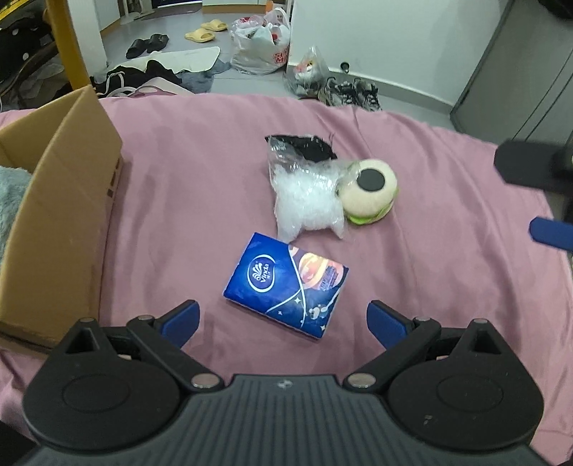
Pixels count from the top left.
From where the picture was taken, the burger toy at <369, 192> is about 20 centimetres away.
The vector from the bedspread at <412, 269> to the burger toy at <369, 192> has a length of 7 centimetres.
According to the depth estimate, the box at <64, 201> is 13 centimetres from the camera.
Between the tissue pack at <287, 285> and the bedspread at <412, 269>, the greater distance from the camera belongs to the bedspread.
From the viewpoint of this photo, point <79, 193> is 14 centimetres away.
